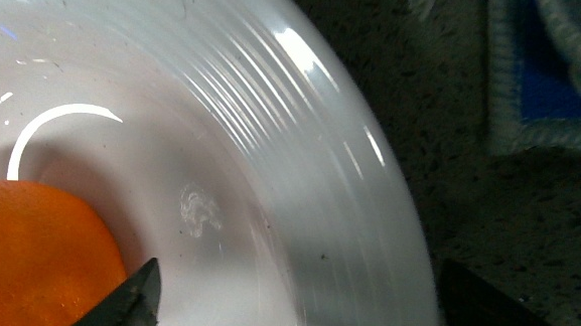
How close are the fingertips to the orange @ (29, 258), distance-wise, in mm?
70 millimetres
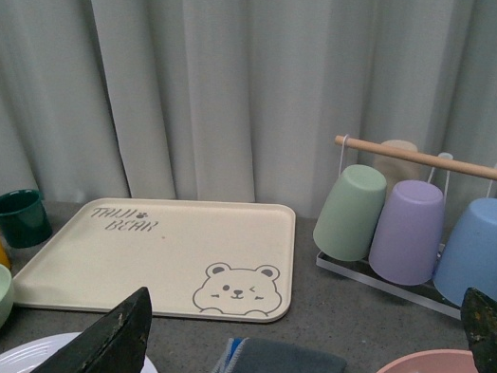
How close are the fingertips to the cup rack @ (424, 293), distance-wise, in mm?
438 millimetres
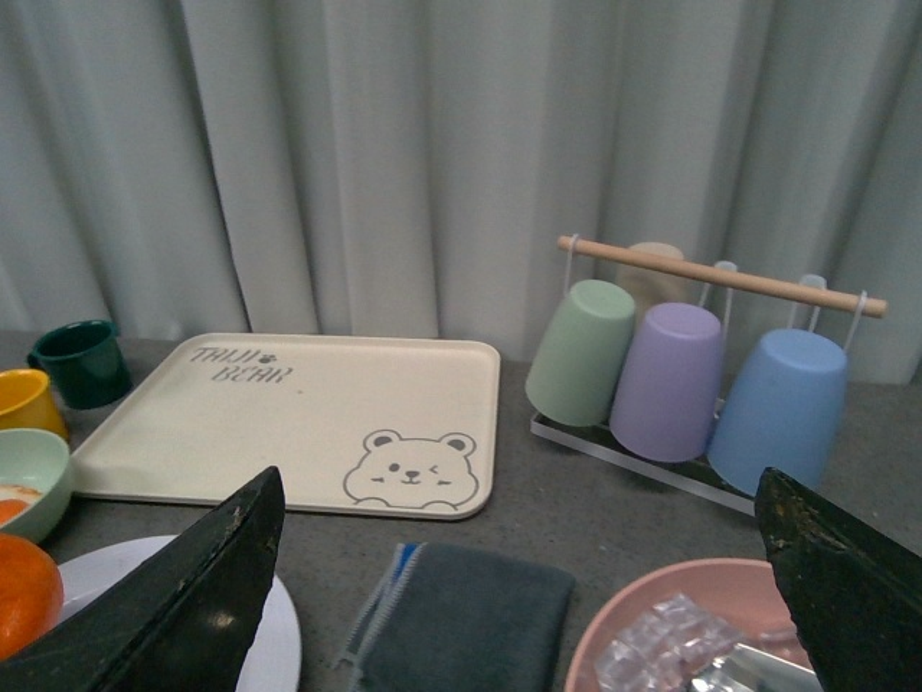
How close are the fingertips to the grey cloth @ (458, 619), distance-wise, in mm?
306 millimetres
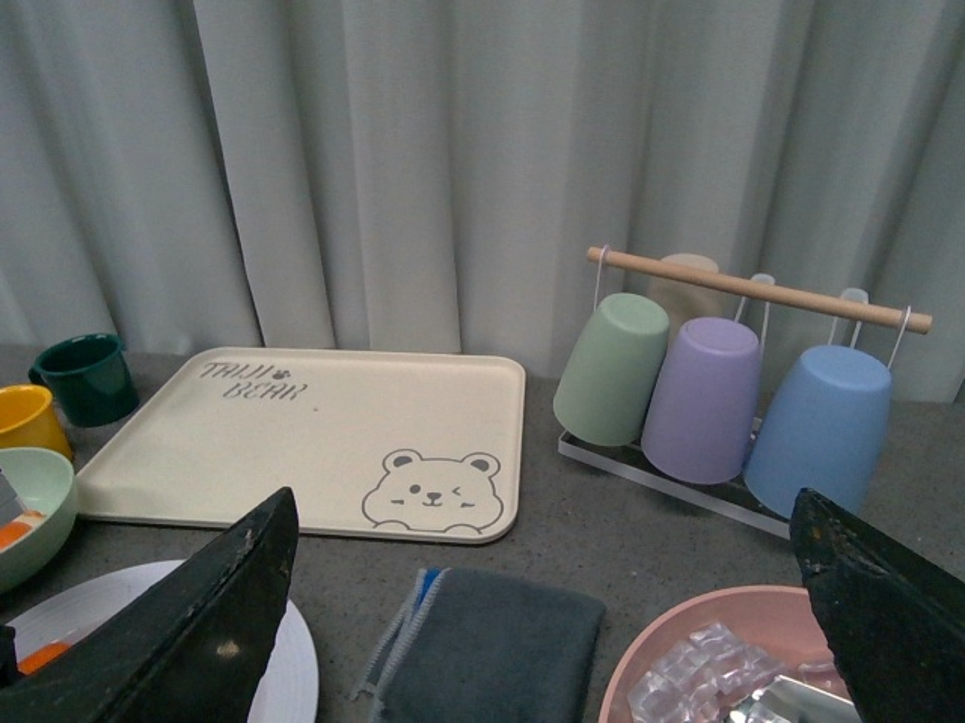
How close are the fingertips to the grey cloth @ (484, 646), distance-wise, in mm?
306 millimetres
